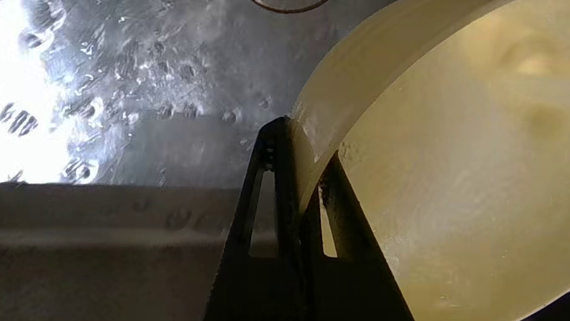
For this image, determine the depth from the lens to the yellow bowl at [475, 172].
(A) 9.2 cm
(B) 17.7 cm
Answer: (B) 17.7 cm
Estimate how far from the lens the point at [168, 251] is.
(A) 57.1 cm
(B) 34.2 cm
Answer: (B) 34.2 cm
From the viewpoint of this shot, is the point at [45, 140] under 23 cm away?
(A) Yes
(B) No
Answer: (B) No
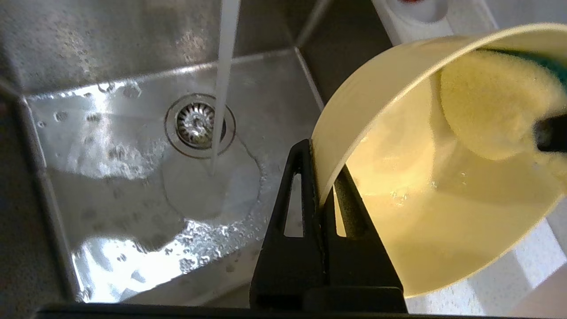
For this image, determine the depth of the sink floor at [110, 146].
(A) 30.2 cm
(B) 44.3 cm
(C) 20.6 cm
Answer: (B) 44.3 cm
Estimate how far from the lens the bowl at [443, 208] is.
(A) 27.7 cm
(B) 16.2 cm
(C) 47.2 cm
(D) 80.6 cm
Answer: (B) 16.2 cm
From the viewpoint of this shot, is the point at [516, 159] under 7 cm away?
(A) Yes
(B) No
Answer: (B) No
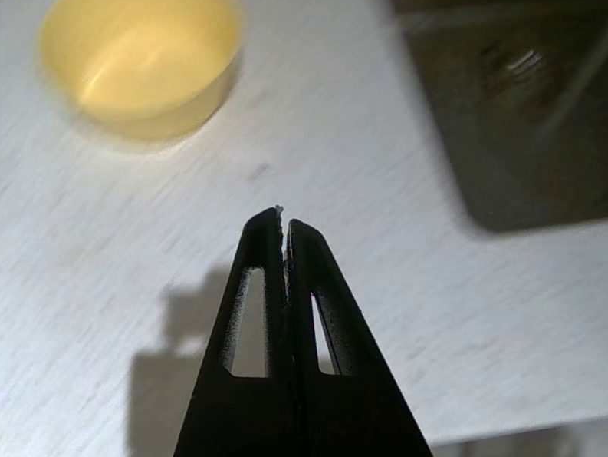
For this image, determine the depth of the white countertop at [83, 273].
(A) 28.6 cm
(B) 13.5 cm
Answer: (A) 28.6 cm
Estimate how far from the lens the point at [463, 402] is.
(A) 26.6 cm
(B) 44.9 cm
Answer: (A) 26.6 cm
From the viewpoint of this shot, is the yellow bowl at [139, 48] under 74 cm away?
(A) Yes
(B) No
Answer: (A) Yes
